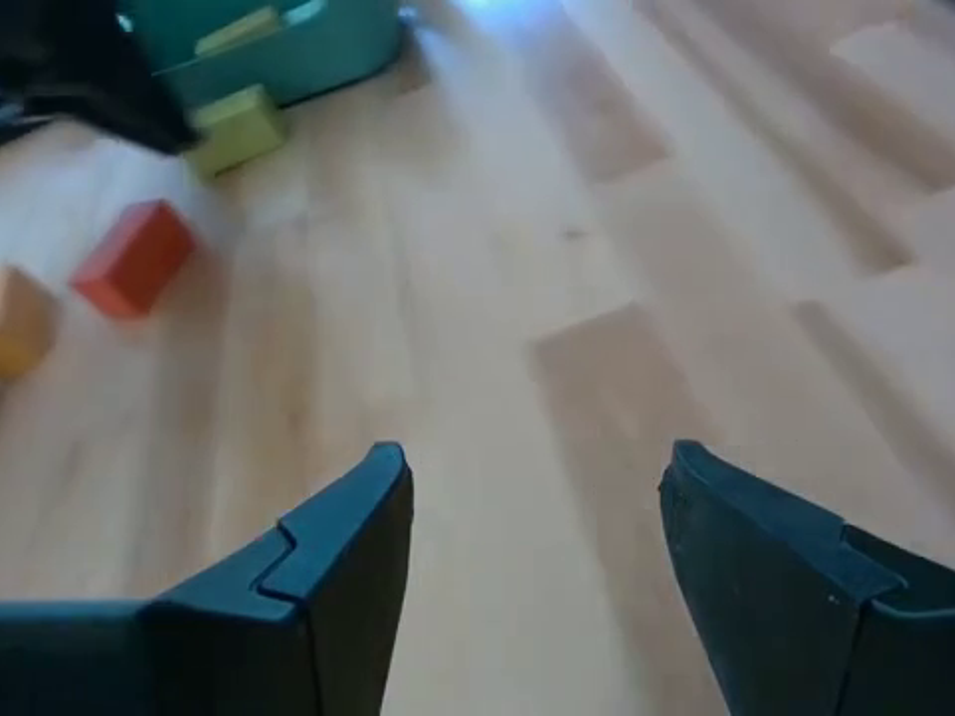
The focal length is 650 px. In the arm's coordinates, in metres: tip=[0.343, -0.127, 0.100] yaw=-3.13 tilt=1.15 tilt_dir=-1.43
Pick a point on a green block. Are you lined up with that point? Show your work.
Green block: at (239, 130)
Where the gripper would land if it went straight down: (612, 667)
Offset right in the image: about -0.176 m
Offset up in the image: about 0.319 m
Image right, in the arm's axes = (cos(yaw), sin(yaw)) = (cos(-3.13), sin(-3.13)) = (-1.000, -0.012)
Image up, in the arm's axes = (-sin(yaw), cos(yaw)) = (0.012, -1.000)
Move = offset right * image right + offset up * image up = -0.176 * (-1.000, -0.012) + 0.319 * (0.012, -1.000) = (0.180, -0.317) m
Target = tip + move = (0.343, -0.127) + (0.180, -0.317) = (0.523, -0.444) m
Length of the move = sqrt(0.180^2 + (-0.317)^2) = 0.365 m
Lined up (within 0.02 m)? 0.365 >= 0.02, so no
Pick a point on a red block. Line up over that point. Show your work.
Red block: at (136, 259)
Where the gripper would land if it went straight down: (612, 667)
Offset right in the image: about -0.213 m
Offset up in the image: about 0.212 m
Image right, in the arm's axes = (cos(yaw), sin(yaw)) = (cos(-3.13), sin(-3.13)) = (-1.000, -0.012)
Image up, in the arm's axes = (-sin(yaw), cos(yaw)) = (0.012, -1.000)
Move = offset right * image right + offset up * image up = -0.213 * (-1.000, -0.012) + 0.212 * (0.012, -1.000) = (0.216, -0.209) m
Target = tip + move = (0.343, -0.127) + (0.216, -0.209) = (0.559, -0.336) m
Length of the move = sqrt(0.216^2 + (-0.209)^2) = 0.301 m
Lined up already (within 0.02 m)? 0.301 >= 0.02, so no
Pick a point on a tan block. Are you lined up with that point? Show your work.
Tan block: at (4, 325)
Where the gripper would land if it went straight down: (612, 667)
Offset right in the image: about -0.282 m
Offset up in the image: about 0.184 m
Image right, in the arm's axes = (cos(yaw), sin(yaw)) = (cos(-3.13), sin(-3.13)) = (-1.000, -0.012)
Image up, in the arm's axes = (-sin(yaw), cos(yaw)) = (0.012, -1.000)
Move = offset right * image right + offset up * image up = -0.282 * (-1.000, -0.012) + 0.184 * (0.012, -1.000) = (0.284, -0.181) m
Target = tip + move = (0.343, -0.127) + (0.284, -0.181) = (0.627, -0.308) m
Length of the move = sqrt(0.284^2 + (-0.181)^2) = 0.337 m
Lined up (within 0.02 m)? 0.337 >= 0.02, so no
